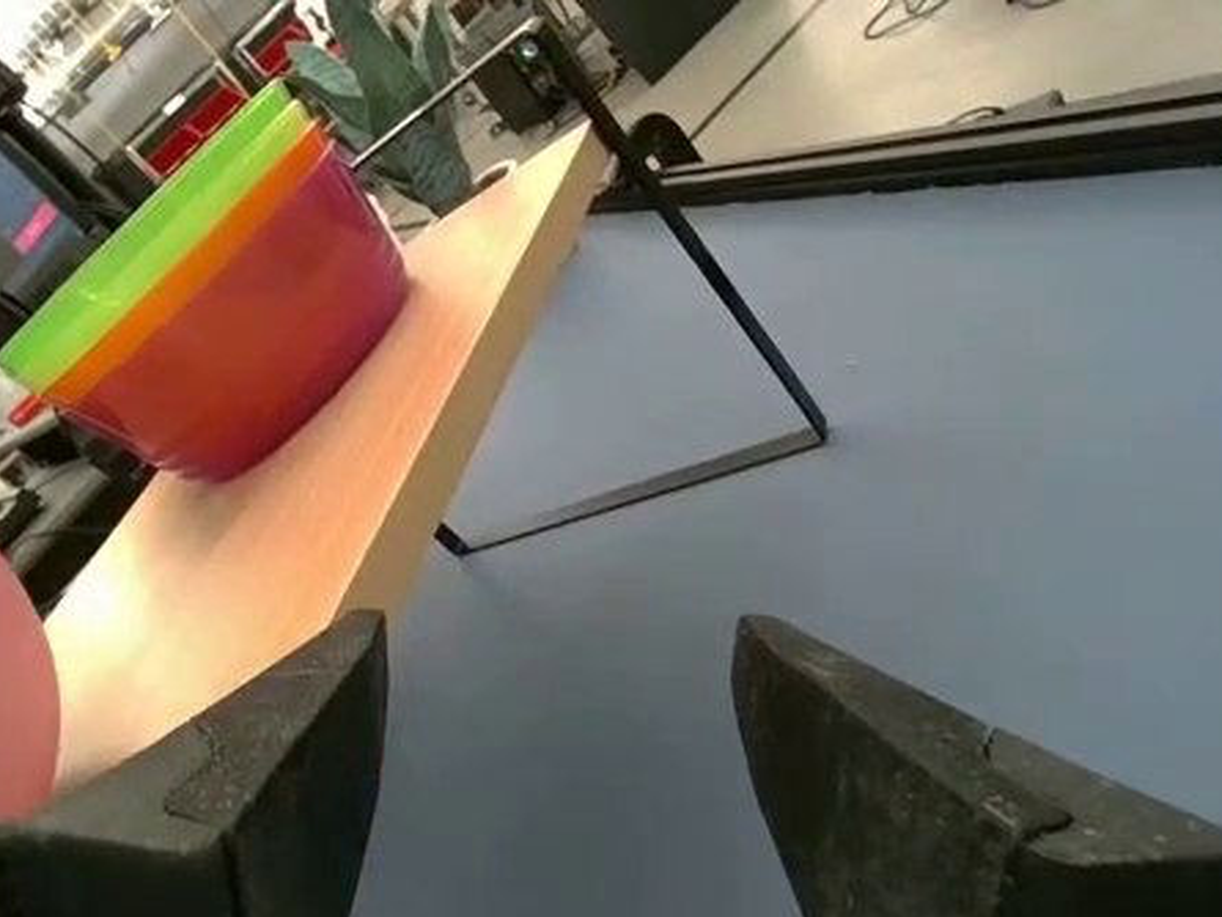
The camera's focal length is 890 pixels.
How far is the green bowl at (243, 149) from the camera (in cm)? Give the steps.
Actual size ≈ 10.5 cm
Opposite edges: (16, 377), (292, 101)
Size in pixels = √((292 - 16)² + (377 - 101)²) = 390 px
Distance from the camera = focal length × actual size / size in pixels = 890 × 10.5 / 390 = 24.0 cm
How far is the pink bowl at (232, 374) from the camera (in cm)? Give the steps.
Actual size ≈ 9.6 cm
Opposite edges: (146, 457), (382, 223)
Size in pixels = √((382 - 146)² + (457 - 223)²) = 332 px
Distance from the camera = focal length × actual size / size in pixels = 890 × 9.6 / 332 = 25.7 cm
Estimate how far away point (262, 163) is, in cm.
22.7
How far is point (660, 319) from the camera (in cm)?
49.2
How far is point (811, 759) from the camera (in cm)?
8.5
